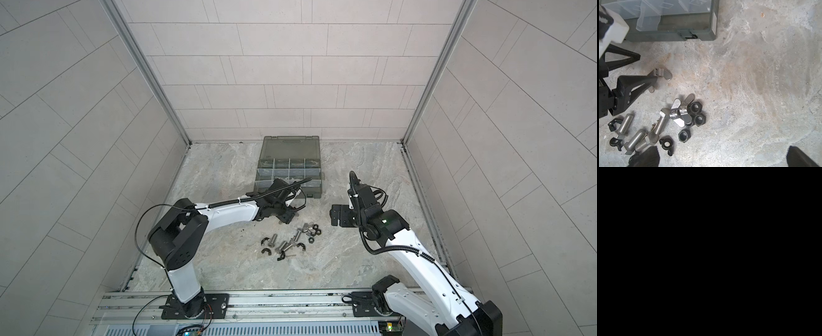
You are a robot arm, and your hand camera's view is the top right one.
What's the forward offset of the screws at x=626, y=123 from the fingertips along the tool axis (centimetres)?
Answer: 16.2 cm
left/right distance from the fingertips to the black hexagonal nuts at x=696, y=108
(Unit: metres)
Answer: left: 0.050 m
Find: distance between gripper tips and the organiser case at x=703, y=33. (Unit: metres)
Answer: 0.199 m
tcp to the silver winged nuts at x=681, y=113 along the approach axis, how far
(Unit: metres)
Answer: 0.144 m
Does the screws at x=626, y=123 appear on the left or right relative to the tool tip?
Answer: left
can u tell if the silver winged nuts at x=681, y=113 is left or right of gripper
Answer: left
